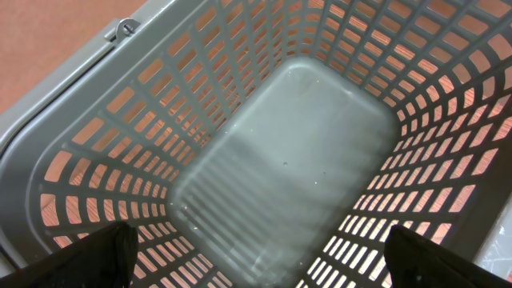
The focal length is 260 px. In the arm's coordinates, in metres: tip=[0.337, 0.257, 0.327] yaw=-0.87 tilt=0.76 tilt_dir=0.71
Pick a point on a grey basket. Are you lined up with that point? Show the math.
Grey basket: at (132, 148)
Going straight down, the gripper lands at: (258, 229)
Offset right in the image: about -0.117 m
Offset up in the image: about 0.072 m
Image right, in the arm's axes = (cos(yaw), sin(yaw)) = (cos(-0.87), sin(-0.87)) = (0.645, -0.764)
Image up, in the arm's axes = (-sin(yaw), cos(yaw)) = (0.764, 0.645)
Move = offset right * image right + offset up * image up = -0.117 * (0.645, -0.764) + 0.072 * (0.764, 0.645) = (-0.020, 0.136) m
Goal = tip + move = (0.337, 0.257) + (-0.020, 0.136) = (0.317, 0.393) m
Length of the move = sqrt((-0.020)^2 + 0.136^2) = 0.137 m
Lined up (within 0.02 m)? 0.137 >= 0.02, so no
